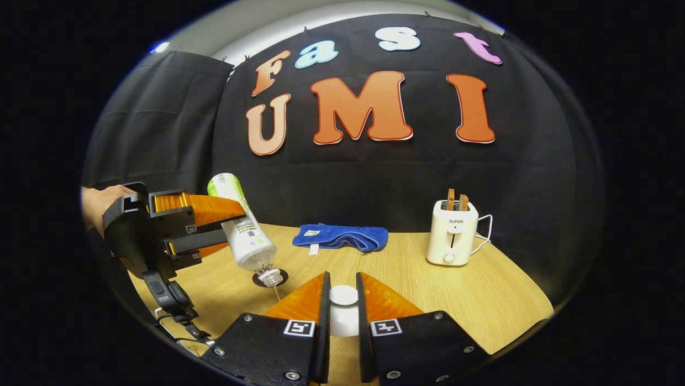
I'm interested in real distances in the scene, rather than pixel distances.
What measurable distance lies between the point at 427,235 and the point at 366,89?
602 mm

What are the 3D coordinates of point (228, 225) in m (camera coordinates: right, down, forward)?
(-0.147, 0.047, 0.189)

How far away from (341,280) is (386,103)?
578mm

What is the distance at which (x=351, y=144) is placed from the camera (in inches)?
22.16

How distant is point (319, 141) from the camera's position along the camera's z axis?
1.972 feet

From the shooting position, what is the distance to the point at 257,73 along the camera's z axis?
68.5 centimetres

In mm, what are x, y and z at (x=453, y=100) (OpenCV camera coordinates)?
(351, -333, 397)

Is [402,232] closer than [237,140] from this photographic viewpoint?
Yes

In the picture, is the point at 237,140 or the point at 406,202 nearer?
the point at 406,202

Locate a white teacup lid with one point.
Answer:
(344, 295)

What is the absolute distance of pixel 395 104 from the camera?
0.476 metres

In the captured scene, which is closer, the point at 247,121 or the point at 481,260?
the point at 481,260

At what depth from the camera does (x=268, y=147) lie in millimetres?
687

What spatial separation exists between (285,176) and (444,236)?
60.0cm

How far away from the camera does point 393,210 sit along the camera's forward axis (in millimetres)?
569

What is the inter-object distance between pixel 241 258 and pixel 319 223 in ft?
1.673

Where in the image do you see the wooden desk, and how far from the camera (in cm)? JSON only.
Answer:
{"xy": [406, 280], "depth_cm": 31.5}

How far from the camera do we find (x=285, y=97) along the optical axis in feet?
2.052

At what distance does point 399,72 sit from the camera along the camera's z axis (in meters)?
0.444
